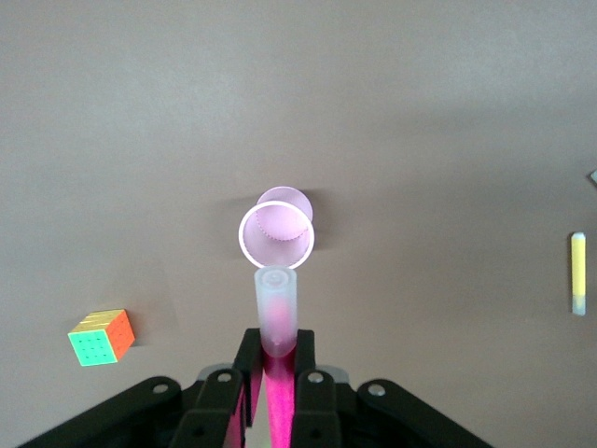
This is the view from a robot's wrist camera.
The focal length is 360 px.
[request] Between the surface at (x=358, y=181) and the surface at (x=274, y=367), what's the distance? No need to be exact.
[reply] about 38 centimeters
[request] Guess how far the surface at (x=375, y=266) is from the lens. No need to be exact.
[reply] about 54 centimeters
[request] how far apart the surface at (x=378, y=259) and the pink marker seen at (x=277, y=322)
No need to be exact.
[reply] about 41 centimeters
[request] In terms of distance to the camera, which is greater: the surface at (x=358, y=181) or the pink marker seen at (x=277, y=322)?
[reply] the surface at (x=358, y=181)
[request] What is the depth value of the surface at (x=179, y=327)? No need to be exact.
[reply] about 59 centimeters
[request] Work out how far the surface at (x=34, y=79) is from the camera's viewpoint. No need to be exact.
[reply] about 48 centimeters
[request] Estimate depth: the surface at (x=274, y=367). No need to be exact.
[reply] about 15 centimeters
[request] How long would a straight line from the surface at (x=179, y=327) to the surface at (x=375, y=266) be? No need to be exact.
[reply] about 33 centimeters
